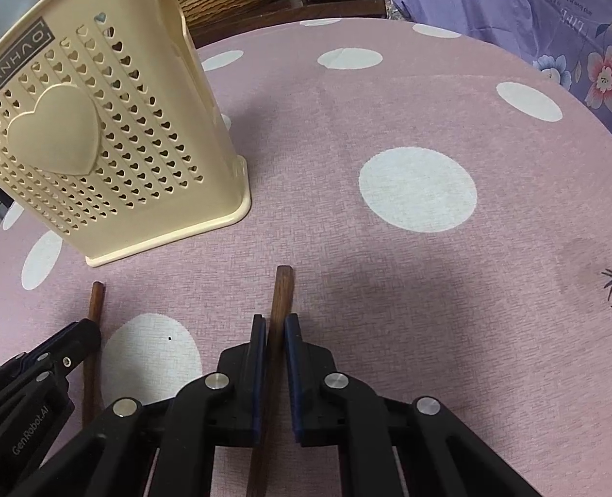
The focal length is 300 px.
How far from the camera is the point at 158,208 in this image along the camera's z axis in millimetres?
153

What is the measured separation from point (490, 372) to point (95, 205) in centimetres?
22.0

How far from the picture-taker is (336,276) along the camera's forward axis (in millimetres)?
143

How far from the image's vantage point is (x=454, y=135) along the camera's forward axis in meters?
0.184

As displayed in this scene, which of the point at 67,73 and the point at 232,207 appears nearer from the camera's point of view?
the point at 67,73

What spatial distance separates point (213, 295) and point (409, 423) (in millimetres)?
116

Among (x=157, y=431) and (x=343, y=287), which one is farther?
(x=343, y=287)

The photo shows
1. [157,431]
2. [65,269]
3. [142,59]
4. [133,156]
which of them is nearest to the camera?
[157,431]

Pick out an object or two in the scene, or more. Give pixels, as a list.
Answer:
- purple floral cloth (566,31)

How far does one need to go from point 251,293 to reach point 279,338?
0.029 metres

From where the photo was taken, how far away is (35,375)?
0.267 ft

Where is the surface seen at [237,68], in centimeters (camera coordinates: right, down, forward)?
(-8.0, -22.5, 31.6)

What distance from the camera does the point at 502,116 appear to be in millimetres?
189

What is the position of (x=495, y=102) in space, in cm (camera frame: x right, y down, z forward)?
(17.1, -12.6, 20.0)

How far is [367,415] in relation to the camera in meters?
0.064

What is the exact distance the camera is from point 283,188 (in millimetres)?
182

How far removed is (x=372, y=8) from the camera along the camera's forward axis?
1.571 ft

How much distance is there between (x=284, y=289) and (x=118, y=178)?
102mm
